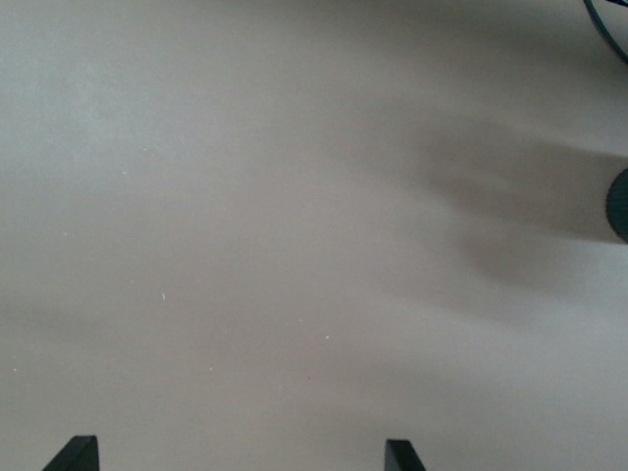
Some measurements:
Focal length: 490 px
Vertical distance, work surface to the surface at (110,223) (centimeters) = 0
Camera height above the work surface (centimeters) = 54
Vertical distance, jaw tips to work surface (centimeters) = 39
